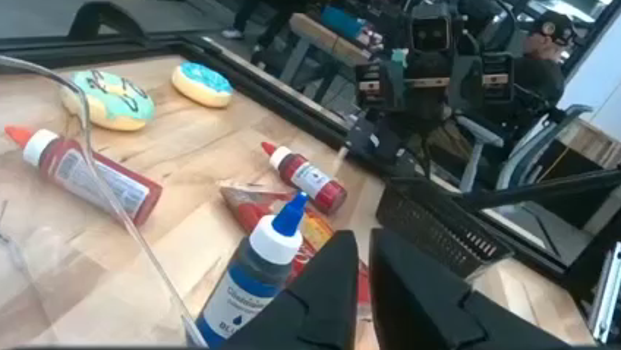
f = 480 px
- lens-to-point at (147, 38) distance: 67 cm.
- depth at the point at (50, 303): 28 cm.
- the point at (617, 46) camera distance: 321 cm.
